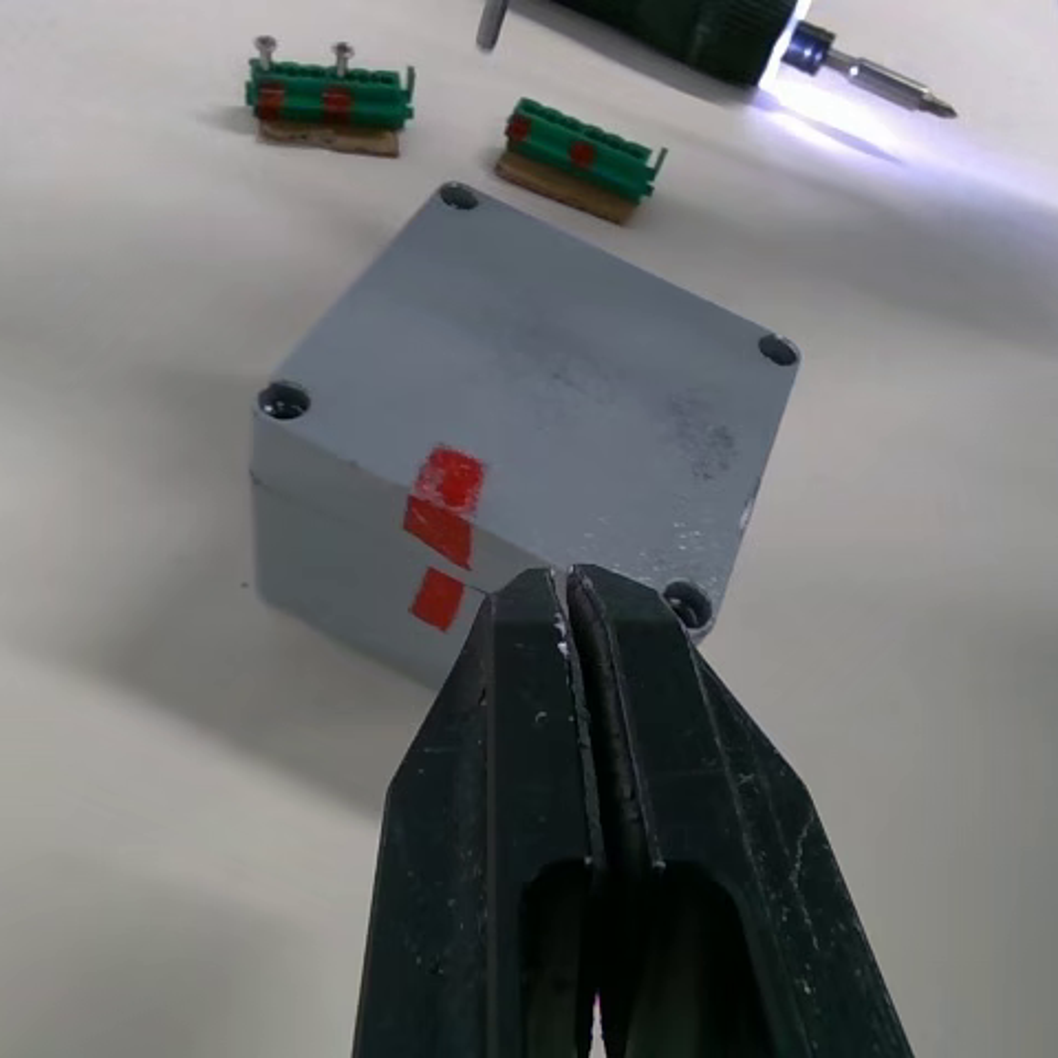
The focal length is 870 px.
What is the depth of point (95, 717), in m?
0.150
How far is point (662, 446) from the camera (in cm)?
15.0
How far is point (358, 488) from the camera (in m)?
0.136
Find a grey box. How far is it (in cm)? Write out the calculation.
Position in the image: (613, 402)
Endpoints: (288, 359), (730, 569)
Apparent span = sqrt((730 - 288)^2 + (569 - 359)^2) = 489 px
Actual span ≈ 7.9 cm
Distance from the camera = focal length * actual span / apparent span = 870 * 7.9 / 489 = 14.1 cm
